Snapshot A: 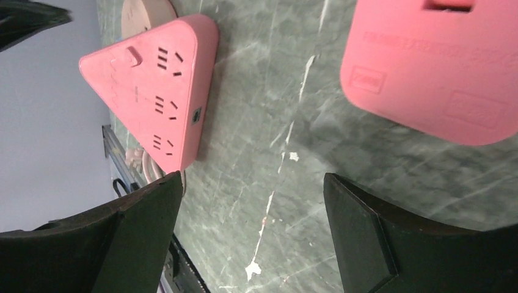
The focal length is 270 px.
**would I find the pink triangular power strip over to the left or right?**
Left

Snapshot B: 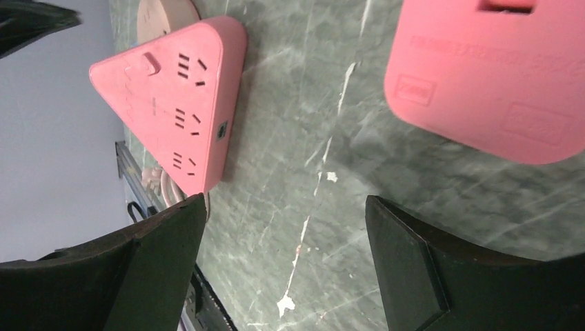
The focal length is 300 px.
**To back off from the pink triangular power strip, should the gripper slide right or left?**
Right

